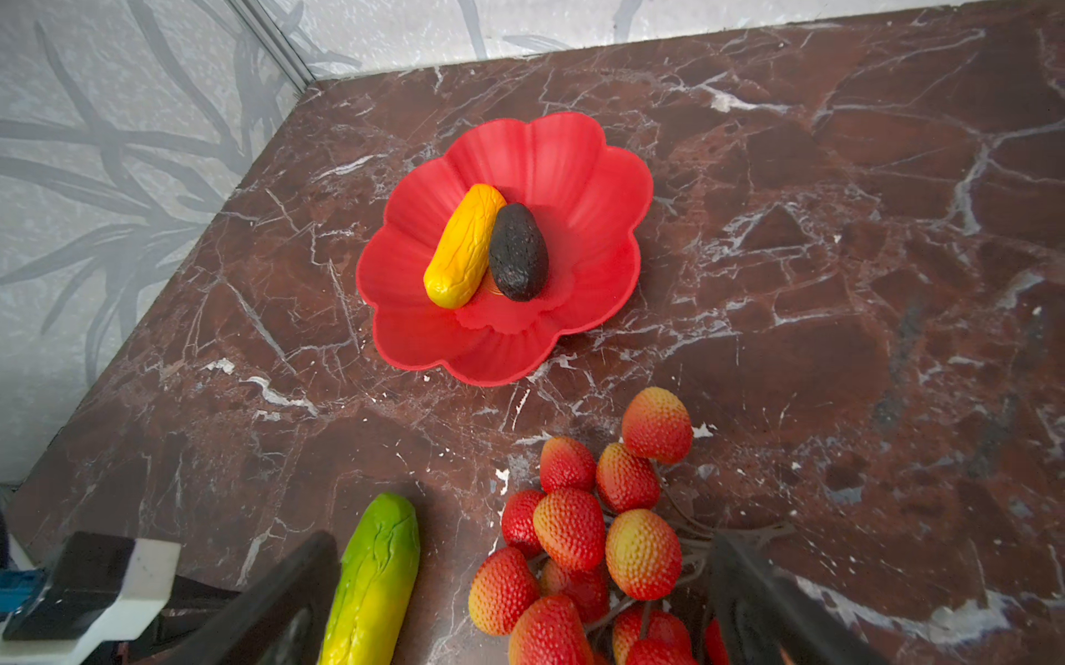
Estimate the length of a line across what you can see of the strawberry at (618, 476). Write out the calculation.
Actual size ≈ 3.3 cm
Edges: (596, 480), (654, 472)
Size in pixels = √((654 − 596)² + (480 − 472)²) = 59 px
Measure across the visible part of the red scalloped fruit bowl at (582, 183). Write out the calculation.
Actual size ≈ 24.6 cm
Edges: (374, 338), (637, 156)
Size in pixels = √((637 − 374)² + (338 − 156)²) = 320 px
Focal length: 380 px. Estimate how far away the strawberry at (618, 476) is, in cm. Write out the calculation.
Depth = focal length × actual size / size in pixels = 380 × 3.3 / 59 = 21.3 cm
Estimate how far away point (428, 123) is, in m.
0.496
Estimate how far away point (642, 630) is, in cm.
18.5
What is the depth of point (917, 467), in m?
0.206
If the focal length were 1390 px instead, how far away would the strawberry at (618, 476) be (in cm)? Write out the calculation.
Depth = focal length × actual size / size in pixels = 1390 × 3.3 / 59 = 77.7 cm
